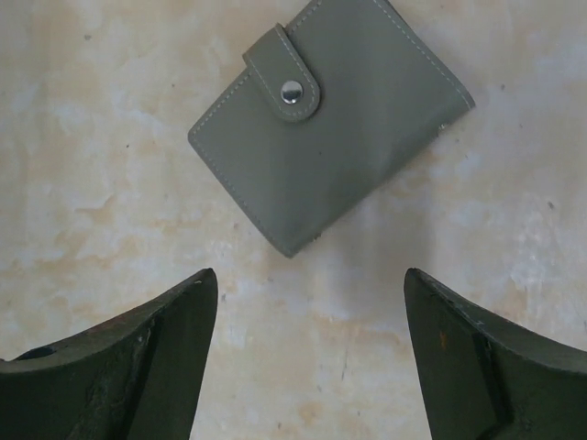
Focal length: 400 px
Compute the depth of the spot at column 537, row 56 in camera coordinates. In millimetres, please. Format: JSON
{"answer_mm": 157}
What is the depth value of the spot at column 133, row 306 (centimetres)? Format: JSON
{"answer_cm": 22.5}
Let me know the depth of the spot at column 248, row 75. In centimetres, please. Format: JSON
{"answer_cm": 17.7}
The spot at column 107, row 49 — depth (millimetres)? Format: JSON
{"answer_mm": 214}
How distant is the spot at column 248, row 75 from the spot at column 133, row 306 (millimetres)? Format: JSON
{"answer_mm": 140}
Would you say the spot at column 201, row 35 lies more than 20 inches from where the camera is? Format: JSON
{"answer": false}
